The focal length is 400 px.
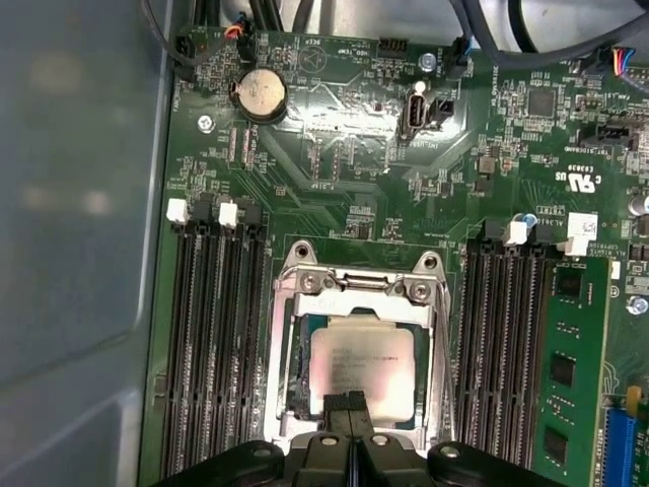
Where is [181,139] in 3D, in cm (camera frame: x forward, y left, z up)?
(17.6, 6.2, 4.7)

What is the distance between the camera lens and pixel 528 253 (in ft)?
0.547

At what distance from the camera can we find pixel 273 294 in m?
0.173

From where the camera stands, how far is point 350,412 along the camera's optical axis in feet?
0.450

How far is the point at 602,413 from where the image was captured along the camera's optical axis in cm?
17.4

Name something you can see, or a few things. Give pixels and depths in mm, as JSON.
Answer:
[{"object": "cpu cover", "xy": [356, 286], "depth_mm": 169}, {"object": "green memory module", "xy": [572, 375], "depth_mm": 152}]

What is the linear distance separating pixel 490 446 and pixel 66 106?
0.656ft

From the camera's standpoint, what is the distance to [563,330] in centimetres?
15.8

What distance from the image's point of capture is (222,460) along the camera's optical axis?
0.096 m

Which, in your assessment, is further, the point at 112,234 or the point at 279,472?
the point at 112,234

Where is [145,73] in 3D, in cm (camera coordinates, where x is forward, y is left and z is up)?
(15.5, 6.9, 6.8)

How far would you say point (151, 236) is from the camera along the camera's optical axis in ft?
0.556

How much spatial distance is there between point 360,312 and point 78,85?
12.5cm

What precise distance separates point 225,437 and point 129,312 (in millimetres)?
67

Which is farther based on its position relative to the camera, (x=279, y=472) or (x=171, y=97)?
(x=171, y=97)

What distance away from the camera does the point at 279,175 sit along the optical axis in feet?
0.576

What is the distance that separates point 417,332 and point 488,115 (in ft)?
0.328
